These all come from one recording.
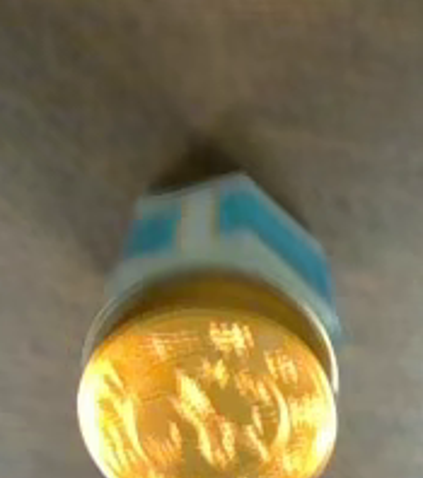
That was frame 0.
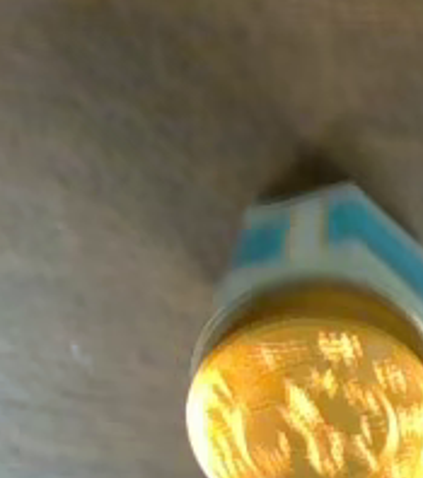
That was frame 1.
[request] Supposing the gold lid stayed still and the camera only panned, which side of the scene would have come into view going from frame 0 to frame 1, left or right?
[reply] Left.
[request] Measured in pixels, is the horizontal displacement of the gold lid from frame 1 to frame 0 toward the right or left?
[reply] Left.
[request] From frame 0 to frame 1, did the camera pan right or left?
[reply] Left.
